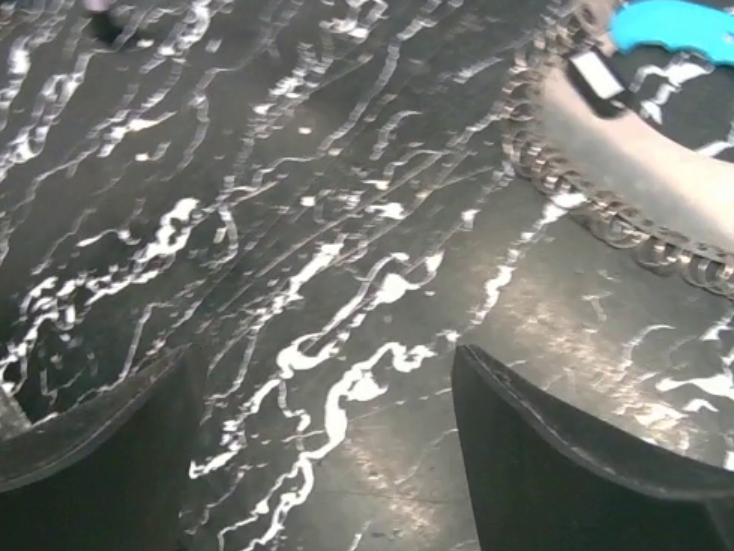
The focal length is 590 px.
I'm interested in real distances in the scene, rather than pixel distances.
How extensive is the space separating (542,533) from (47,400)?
0.414m

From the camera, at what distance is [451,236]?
354mm

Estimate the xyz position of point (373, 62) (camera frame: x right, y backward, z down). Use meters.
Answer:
(0.004, -0.385, -0.139)

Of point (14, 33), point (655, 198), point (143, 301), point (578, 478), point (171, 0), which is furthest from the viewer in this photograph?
point (14, 33)

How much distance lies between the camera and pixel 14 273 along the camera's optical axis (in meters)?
0.434

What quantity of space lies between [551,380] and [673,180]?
0.416ft

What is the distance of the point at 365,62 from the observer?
0.387m

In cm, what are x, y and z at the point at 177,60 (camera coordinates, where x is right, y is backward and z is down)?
(-13.9, -42.6, -15.8)

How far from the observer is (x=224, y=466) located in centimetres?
36.7

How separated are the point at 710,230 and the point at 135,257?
0.356 m

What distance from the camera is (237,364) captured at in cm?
37.6

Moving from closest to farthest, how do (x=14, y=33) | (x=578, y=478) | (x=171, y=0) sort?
(x=578, y=478) < (x=171, y=0) < (x=14, y=33)

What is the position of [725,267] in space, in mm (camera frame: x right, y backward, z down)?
(186, -315, -4)

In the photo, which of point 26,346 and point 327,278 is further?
point 26,346

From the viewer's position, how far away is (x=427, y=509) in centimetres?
33.3

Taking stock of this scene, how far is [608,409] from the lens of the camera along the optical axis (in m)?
0.318

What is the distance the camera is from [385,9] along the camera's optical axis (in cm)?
39.0

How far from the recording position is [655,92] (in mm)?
339

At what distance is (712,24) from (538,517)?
0.341m

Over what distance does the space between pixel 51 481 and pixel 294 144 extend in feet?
1.126

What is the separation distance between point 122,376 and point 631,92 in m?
0.367

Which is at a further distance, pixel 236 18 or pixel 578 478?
pixel 236 18

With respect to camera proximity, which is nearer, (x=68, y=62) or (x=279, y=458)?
(x=279, y=458)
